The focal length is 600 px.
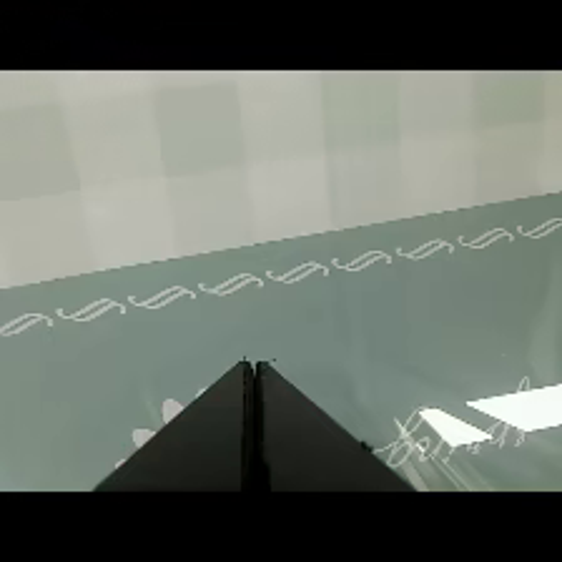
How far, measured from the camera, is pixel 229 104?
0.894 feet

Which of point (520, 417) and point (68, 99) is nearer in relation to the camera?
point (68, 99)

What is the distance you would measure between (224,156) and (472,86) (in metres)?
0.13

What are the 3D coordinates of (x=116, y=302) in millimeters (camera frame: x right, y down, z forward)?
(-70, 6, 290)

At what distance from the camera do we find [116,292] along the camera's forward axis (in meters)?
0.29

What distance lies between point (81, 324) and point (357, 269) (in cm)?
14.0

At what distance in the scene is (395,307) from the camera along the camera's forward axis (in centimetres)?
32.0

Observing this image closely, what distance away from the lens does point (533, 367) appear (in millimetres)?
348

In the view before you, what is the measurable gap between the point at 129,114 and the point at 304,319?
0.432 ft

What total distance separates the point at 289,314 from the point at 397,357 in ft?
0.22

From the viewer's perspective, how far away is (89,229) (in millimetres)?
277

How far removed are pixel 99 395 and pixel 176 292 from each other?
6.6 centimetres

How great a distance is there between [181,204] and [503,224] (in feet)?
0.55

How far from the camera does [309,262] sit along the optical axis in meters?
0.30

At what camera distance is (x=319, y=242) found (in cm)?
30.1

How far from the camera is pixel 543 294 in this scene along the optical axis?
1.100 ft

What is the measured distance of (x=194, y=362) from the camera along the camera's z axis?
30.7cm

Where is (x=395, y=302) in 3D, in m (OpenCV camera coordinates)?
(0.070, 0.006, 0.319)

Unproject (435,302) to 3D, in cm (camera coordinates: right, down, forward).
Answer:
(9.3, 0.6, 32.4)
